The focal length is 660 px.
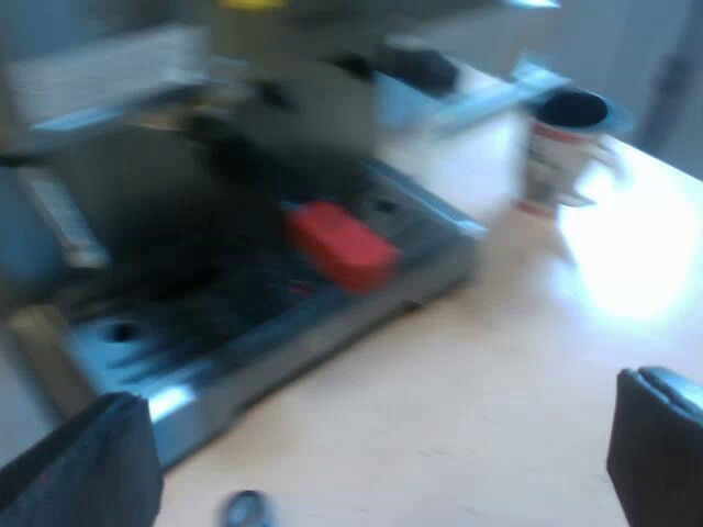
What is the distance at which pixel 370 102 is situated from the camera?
53.7 centimetres

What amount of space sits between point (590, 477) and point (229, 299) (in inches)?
10.05

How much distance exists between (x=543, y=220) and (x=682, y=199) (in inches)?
5.78

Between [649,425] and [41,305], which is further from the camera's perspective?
[41,305]

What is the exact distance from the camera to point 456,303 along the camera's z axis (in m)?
0.523

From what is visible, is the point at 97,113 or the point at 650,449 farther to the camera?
the point at 97,113

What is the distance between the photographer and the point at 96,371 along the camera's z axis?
393 millimetres

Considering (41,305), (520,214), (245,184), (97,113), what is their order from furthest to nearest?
(520,214) → (41,305) → (245,184) → (97,113)

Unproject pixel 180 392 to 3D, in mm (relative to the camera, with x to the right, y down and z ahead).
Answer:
(-104, 65, 386)

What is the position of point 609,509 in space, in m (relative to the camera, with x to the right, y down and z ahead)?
(0.147, 0.136, 0.397)

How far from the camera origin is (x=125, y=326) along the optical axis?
42.3 centimetres

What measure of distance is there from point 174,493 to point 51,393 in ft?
0.301

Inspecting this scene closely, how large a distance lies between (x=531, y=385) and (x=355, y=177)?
21.9cm

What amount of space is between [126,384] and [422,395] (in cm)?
19.1

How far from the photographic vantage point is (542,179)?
0.589m

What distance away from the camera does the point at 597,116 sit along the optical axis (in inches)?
22.77

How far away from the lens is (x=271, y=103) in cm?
41.1

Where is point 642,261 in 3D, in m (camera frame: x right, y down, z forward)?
(0.239, -0.016, 0.570)

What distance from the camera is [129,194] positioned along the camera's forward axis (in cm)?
44.3

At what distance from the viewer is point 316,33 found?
1.095 ft

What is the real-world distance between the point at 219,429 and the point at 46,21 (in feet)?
0.850

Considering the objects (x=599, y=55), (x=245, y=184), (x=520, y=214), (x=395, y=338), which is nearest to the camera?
(x=245, y=184)
